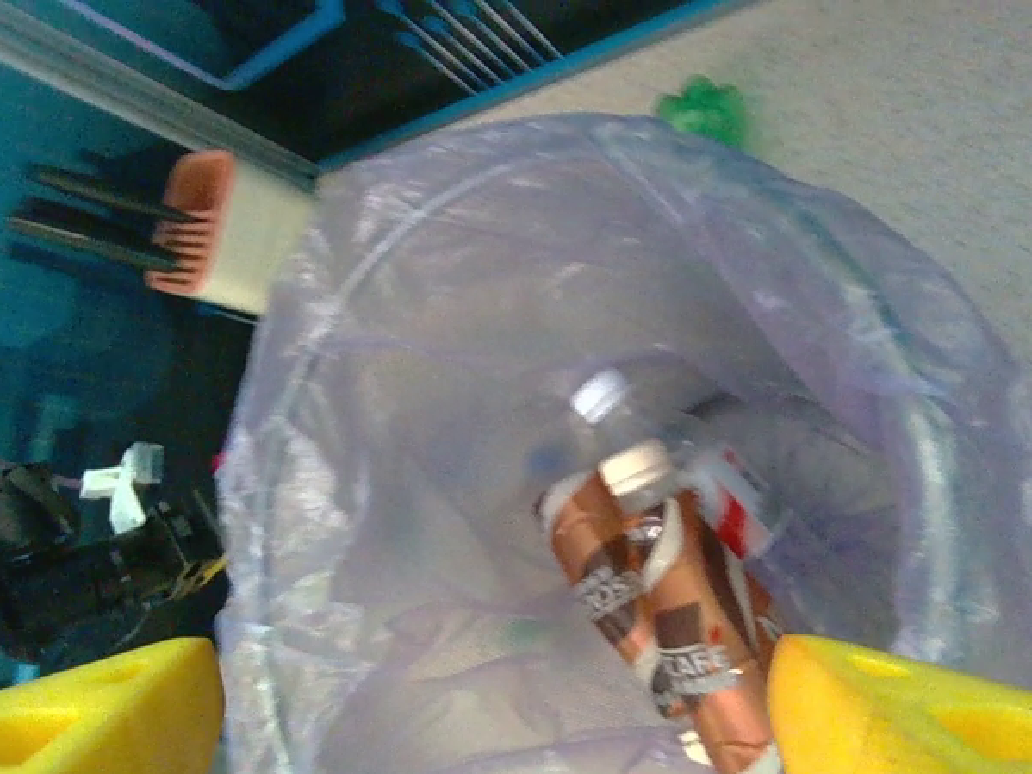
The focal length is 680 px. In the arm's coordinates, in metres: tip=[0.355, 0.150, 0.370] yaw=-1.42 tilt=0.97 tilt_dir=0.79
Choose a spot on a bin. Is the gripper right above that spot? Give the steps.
Bin: at (360, 345)
Spot straight below the gripper: (939, 620)
Error right in the image ≈ -0.150 m
Error up in the image ≈ 0.115 m
Image right, in the arm's axes = (cos(yaw), sin(yaw)) = (cos(-1.42), sin(-1.42)) = (0.150, -0.989)
Image up, in the arm's axes = (-sin(yaw), cos(yaw)) = (0.989, 0.150)
Move = error right × image right + error up × image up = -0.150 × (0.150, -0.989) + 0.115 × (0.989, 0.150) = (0.091, 0.166) m
Goal = tip + move = (0.355, 0.150) + (0.091, 0.166) = (0.446, 0.316) m
Distance to move = √(0.091² + 0.166²) = 0.189 m
Lined up (within 0.02 m)? 0.189 ≥ 0.02, so no
